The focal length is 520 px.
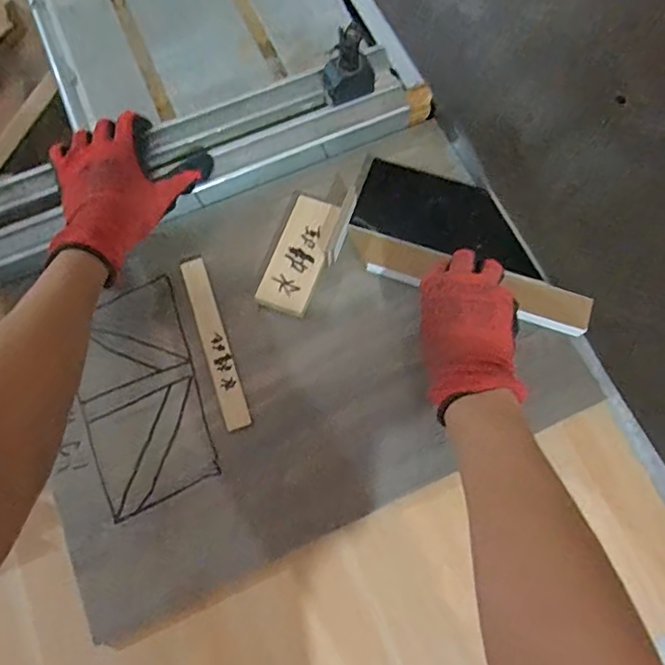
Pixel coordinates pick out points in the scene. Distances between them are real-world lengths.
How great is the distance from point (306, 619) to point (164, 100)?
607 millimetres

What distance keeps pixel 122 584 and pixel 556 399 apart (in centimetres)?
42.9

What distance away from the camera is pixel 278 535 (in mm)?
468

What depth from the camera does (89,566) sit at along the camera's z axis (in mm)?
454

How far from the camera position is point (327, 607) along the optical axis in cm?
45.5

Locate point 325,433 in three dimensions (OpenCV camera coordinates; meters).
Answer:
(-0.006, 0.095, 0.485)

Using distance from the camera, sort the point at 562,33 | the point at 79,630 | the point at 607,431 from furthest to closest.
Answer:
the point at 562,33 > the point at 607,431 > the point at 79,630

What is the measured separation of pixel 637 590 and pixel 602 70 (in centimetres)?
58.3

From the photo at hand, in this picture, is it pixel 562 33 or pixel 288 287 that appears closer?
pixel 288 287

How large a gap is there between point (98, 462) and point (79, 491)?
1.14 inches

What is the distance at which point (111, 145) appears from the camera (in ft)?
1.643

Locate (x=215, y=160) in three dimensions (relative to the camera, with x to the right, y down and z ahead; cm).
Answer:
(-12.2, -17.9, 53.6)

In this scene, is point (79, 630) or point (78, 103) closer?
point (79, 630)

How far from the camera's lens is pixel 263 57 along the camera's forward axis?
66.1 cm

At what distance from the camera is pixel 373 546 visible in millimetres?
463

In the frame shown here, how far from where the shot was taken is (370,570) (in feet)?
1.504

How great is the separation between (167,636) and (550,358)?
43.1 centimetres

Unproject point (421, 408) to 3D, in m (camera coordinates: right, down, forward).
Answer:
(0.083, 0.070, 0.480)

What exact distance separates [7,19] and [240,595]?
73.85 inches

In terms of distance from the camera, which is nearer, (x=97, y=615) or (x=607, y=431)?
(x=97, y=615)

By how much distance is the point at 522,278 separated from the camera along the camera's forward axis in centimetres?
51.1

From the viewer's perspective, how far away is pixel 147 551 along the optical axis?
1.502ft

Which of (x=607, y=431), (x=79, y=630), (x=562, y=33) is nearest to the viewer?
(x=79, y=630)
